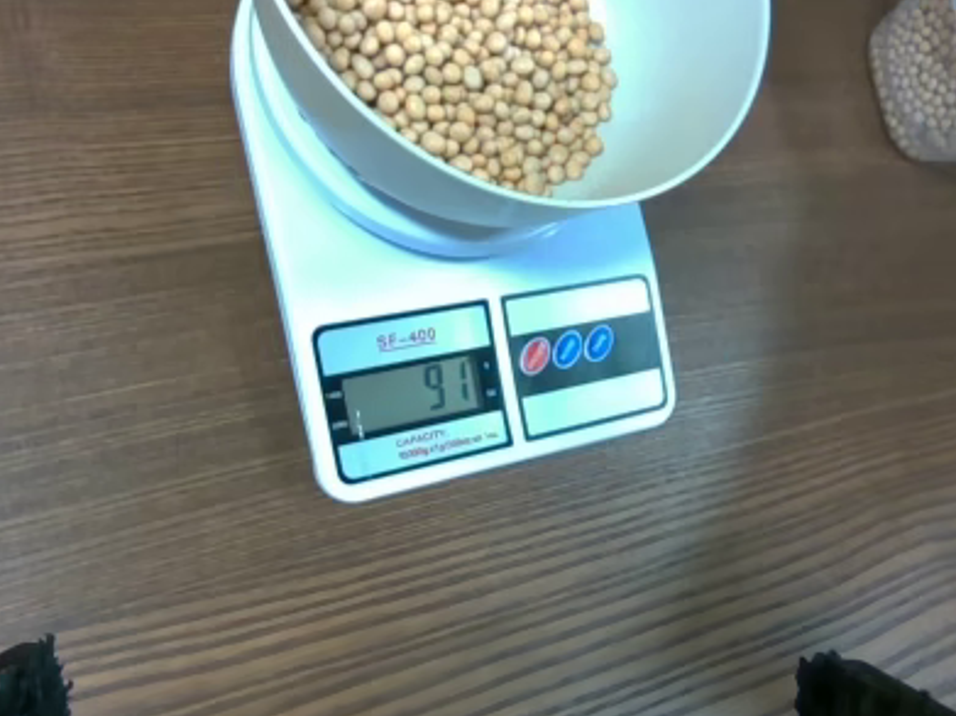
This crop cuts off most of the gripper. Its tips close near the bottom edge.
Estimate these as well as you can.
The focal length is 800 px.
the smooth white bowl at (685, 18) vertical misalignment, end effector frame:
7.5 centimeters up
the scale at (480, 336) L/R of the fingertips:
Right
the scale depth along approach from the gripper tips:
20.5 centimeters
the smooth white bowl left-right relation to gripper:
Right
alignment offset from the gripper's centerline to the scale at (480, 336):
1.0 centimeters right, 3.2 centimeters down
